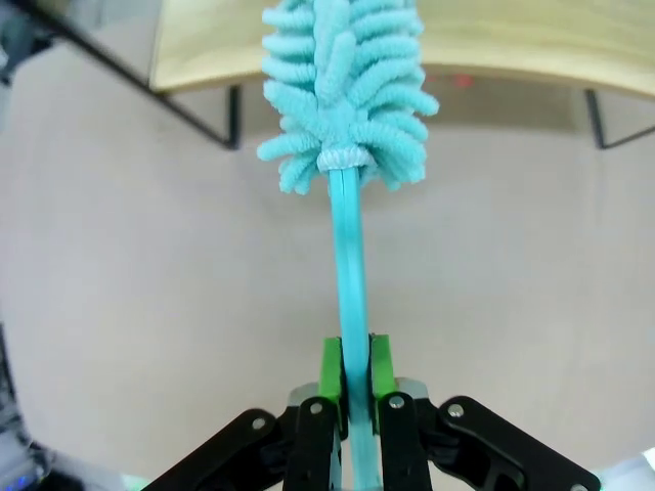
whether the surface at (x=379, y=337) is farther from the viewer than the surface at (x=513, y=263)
nope
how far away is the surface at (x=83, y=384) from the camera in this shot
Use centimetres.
37.5 centimeters
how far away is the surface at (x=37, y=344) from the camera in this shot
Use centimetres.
37.9 centimeters
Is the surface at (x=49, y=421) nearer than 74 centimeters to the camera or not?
yep
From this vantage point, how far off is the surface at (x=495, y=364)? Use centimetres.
34.3 centimeters
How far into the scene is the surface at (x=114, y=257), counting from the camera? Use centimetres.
36.6 centimeters
